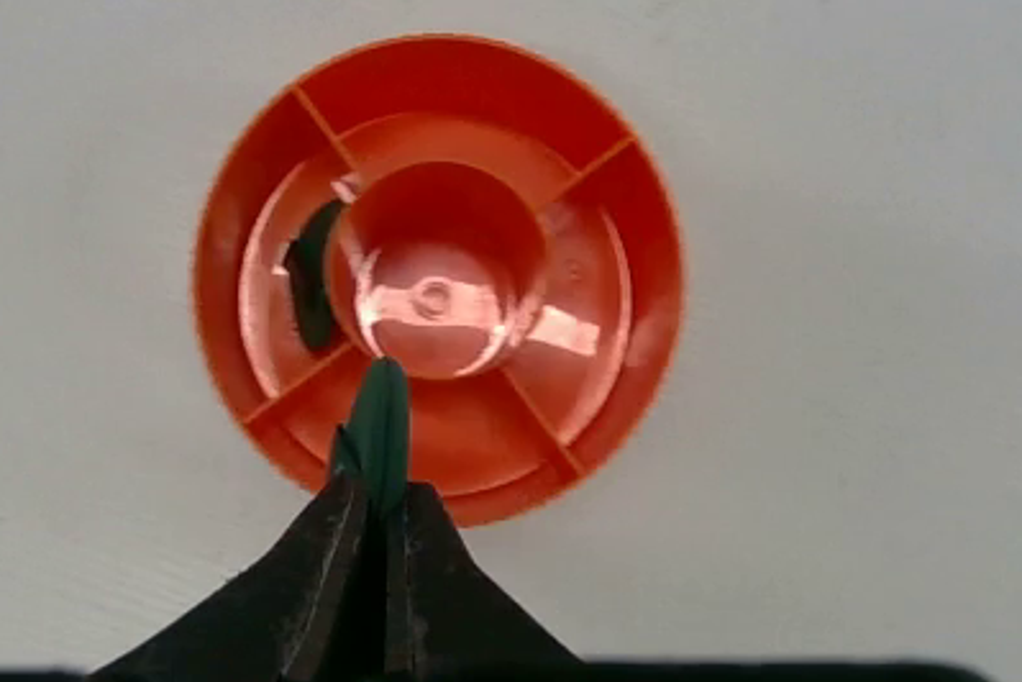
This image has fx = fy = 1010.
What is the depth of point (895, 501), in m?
0.389
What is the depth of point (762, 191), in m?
0.393
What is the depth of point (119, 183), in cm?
39.3
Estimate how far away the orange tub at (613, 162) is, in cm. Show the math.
Real span ≈ 14.6 cm
Opposite edges: (202, 218), (678, 330)
Span in the image = √((678 - 202)² + (330 - 218)²) = 489 px
Depth = focal length × real span / span in the image = 1010 × 14.6 / 489 = 30.2 cm
